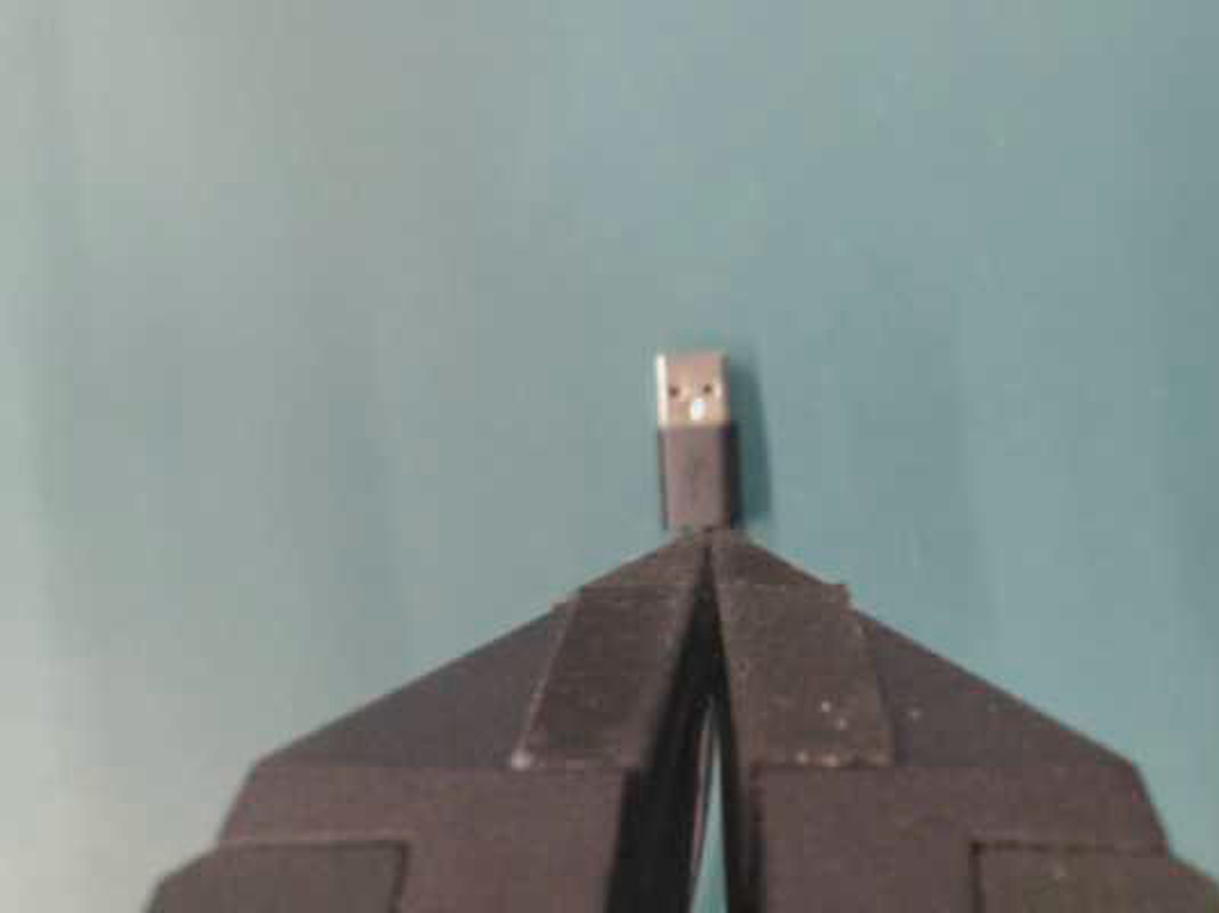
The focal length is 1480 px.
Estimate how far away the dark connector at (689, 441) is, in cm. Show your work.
Physical span ≈ 1.2 cm
Edge pixels: (661, 443), (736, 439)
Span in the image = √((736 - 661)² + (443 - 439)²) = 75 px
Depth = focal length × physical span / span in the image = 1480 × 1.2 / 75 = 23.7 cm
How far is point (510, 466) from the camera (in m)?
0.245
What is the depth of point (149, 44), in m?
0.258
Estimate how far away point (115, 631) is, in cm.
25.6
